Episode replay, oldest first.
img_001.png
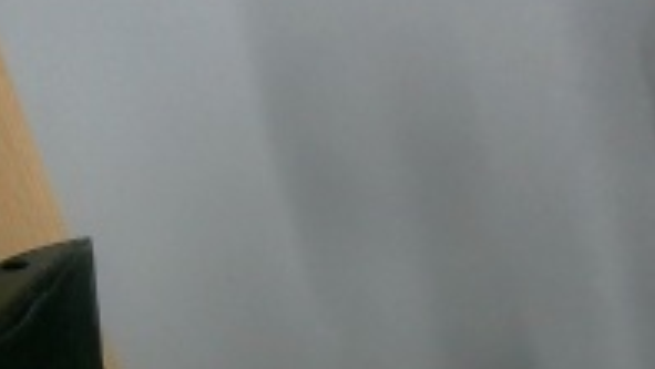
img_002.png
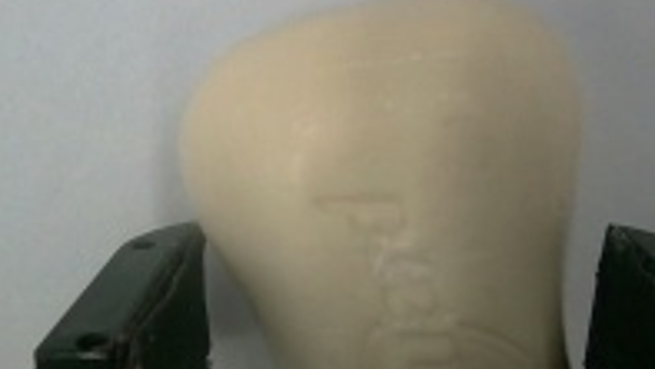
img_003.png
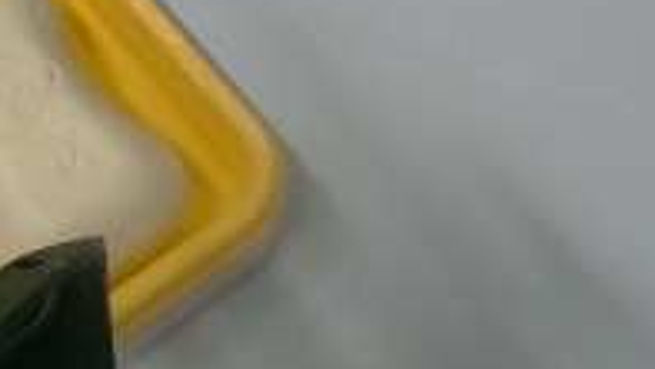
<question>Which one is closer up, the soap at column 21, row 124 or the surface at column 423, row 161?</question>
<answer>The soap at column 21, row 124</answer>
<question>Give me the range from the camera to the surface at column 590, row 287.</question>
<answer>21 cm</answer>
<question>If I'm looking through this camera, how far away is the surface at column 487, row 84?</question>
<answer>24 cm</answer>
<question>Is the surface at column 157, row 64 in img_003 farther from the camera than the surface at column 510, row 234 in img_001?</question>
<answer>Yes</answer>
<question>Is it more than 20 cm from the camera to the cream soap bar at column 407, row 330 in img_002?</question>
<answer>No</answer>
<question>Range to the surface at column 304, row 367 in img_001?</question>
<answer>17 cm</answer>
